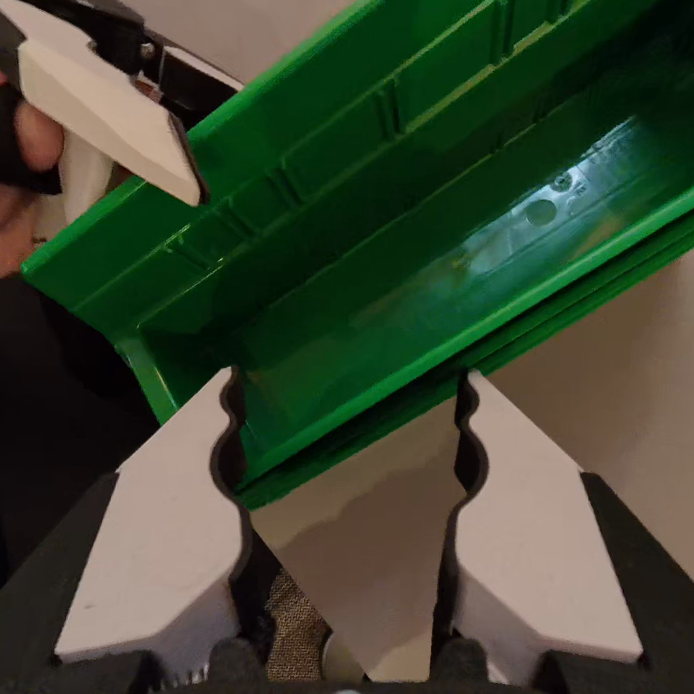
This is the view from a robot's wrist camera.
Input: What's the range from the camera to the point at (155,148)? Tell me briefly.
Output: Roughly 13.4 cm from the viewpoint.
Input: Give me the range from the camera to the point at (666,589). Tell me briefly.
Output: 6.3 cm from the camera.
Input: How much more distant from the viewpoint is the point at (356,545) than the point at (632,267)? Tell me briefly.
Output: 14.5 cm more distance.
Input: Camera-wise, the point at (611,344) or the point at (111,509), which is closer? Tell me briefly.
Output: The point at (111,509) sits closer.
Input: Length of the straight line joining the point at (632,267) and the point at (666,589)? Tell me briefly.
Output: They're about 10.4 cm apart.
